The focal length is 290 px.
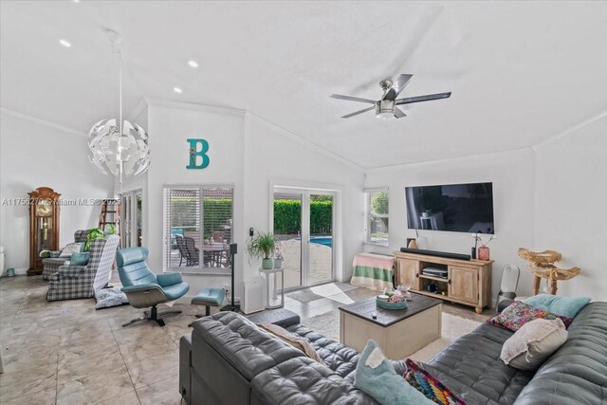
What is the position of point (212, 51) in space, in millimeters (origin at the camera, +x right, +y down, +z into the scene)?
(-995, -1656, 3146)

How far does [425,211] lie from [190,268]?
4.39 m

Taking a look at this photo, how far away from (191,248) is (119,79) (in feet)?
9.67

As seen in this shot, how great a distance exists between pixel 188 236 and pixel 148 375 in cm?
259

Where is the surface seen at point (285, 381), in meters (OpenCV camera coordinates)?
(-0.08, 0.84, 1.34)

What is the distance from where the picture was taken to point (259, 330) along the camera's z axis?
1831 millimetres

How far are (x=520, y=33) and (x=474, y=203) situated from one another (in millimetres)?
3055

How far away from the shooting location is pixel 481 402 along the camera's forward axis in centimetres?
173

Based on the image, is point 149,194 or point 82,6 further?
point 149,194

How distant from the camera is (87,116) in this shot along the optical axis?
21.1 feet

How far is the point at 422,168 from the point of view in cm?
552

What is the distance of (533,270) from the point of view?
370 centimetres

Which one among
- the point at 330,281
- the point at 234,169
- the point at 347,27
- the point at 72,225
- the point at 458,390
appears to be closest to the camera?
the point at 458,390

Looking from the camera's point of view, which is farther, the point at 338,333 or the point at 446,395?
the point at 338,333

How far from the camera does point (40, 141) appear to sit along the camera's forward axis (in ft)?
23.0

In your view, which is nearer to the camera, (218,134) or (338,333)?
(338,333)

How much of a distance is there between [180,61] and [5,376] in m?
3.74

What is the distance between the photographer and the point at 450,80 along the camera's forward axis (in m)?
2.95

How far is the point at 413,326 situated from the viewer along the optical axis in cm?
319

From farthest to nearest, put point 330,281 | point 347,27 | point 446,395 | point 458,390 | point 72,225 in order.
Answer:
point 72,225 → point 330,281 → point 347,27 → point 458,390 → point 446,395

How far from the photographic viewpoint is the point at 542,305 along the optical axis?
277cm

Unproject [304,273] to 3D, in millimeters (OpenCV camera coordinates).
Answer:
(29, 1447, 5828)

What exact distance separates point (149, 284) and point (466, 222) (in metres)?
4.97
